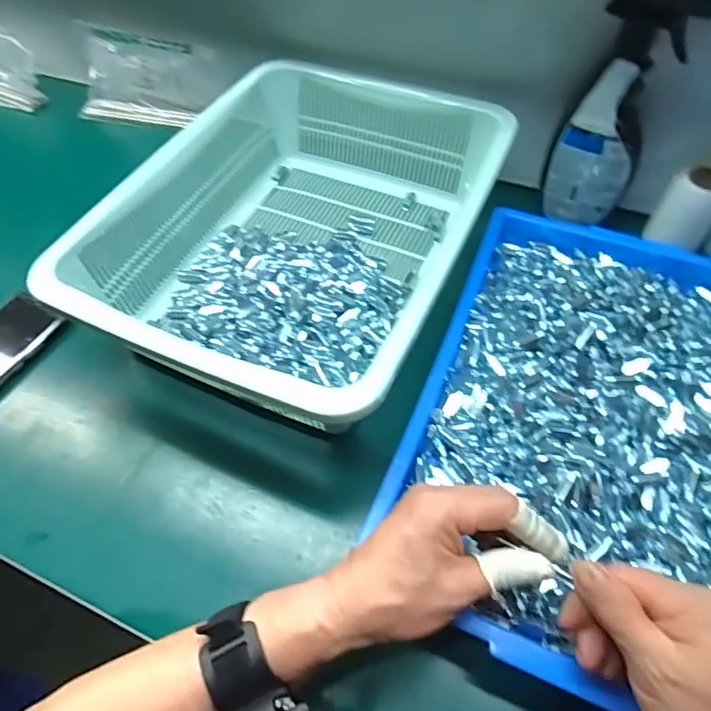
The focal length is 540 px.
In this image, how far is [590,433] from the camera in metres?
0.449

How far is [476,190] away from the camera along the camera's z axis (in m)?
0.507

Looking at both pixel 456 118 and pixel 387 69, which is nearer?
pixel 456 118

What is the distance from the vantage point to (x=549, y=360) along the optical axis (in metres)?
0.472

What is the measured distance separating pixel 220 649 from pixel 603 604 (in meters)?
0.214

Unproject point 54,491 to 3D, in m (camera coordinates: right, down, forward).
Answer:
(-0.258, 0.116, 0.460)

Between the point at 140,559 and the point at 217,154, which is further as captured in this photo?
the point at 217,154

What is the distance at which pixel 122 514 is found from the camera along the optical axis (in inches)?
17.84

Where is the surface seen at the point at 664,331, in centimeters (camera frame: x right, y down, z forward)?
(26.9, -2.2, 48.2)

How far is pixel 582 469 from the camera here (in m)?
0.431

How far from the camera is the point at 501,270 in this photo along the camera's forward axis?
1.848ft

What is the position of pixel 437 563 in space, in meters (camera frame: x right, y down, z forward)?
(0.047, 0.119, 0.318)

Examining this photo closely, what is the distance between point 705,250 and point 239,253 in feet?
1.708

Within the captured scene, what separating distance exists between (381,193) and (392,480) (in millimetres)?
391

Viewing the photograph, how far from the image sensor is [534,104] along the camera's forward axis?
0.623 meters

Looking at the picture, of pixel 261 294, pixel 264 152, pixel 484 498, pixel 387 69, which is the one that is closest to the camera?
pixel 484 498

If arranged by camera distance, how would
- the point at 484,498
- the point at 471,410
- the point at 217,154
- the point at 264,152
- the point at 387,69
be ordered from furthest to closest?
the point at 387,69, the point at 264,152, the point at 217,154, the point at 471,410, the point at 484,498

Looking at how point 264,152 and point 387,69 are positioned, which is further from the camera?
point 387,69

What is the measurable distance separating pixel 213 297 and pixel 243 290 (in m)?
0.045

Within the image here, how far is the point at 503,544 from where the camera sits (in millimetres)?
348

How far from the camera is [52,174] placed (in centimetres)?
88.3

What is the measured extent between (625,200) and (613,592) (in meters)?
0.459

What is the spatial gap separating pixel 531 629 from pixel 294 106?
1.995 feet
